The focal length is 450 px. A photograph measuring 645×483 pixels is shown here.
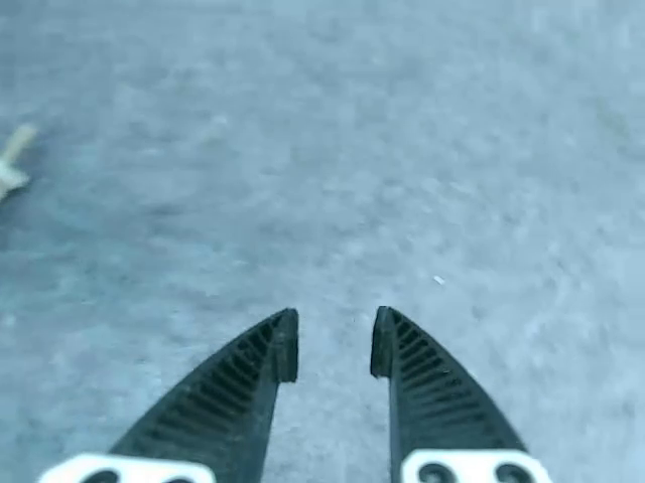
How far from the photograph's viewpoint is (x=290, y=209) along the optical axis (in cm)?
16.0

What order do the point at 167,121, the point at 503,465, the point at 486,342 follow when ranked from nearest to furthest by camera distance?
the point at 503,465
the point at 167,121
the point at 486,342

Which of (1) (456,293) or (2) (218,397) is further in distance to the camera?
(1) (456,293)

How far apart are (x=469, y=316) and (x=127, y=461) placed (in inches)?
5.11

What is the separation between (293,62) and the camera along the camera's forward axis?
0.15m

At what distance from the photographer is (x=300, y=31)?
6.03 inches

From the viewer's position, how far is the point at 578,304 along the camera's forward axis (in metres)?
0.18

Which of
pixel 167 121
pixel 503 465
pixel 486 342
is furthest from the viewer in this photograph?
pixel 486 342

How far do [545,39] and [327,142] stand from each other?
88 mm

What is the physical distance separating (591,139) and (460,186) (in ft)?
0.17

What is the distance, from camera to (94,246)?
0.502 ft

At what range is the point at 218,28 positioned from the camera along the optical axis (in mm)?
150

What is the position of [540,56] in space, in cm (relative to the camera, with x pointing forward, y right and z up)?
(16.5, 7.5, 6.7)

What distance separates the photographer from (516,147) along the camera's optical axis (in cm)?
16.7

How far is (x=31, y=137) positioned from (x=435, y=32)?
0.457 feet

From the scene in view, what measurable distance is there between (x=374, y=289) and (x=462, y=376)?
0.07 m

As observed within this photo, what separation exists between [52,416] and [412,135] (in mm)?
159

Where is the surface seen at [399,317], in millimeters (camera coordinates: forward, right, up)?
(120, 17, -20)

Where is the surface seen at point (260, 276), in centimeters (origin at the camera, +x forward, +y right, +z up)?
(16.1, -2.6, -1.2)

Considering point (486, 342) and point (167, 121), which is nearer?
point (167, 121)

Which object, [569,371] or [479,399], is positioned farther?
[569,371]

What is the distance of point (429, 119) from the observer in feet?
0.53

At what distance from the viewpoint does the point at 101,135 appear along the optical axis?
0.490ft
